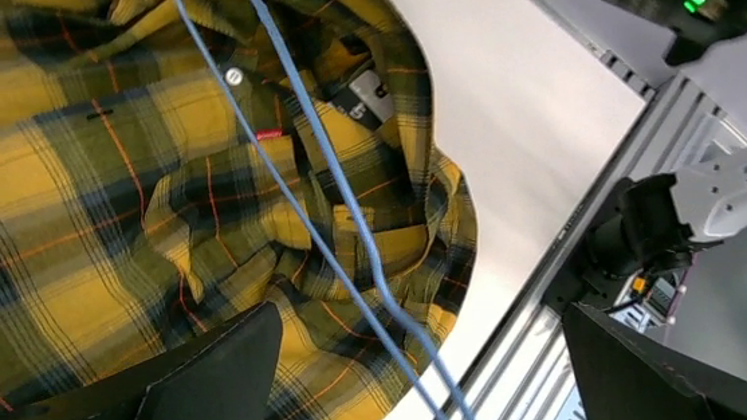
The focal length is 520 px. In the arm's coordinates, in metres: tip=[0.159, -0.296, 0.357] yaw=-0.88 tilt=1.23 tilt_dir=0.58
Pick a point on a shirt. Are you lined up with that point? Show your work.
Shirt: pixel (121, 180)
Spot straight below the gripper: (314, 393)
Offset right in the image ≈ -0.157 m
Offset up in the image ≈ 0.147 m
Image right, in the arm's axes = (cos(yaw), sin(yaw)) = (cos(-0.88), sin(-0.88)) = (0.637, -0.771)
Image up, in the arm's axes = (-sin(yaw), cos(yaw)) = (0.771, 0.637)
Move = offset right × image right + offset up × image up = -0.157 × (0.637, -0.771) + 0.147 × (0.771, 0.637) = (0.013, 0.215) m
New position = tip + move = (0.159, -0.296) + (0.013, 0.215) = (0.172, -0.081) m
Length of the move = √(0.013² + 0.215²) = 0.215 m
Lined up (within 0.02 m)? 0.215 ≥ 0.02, so no
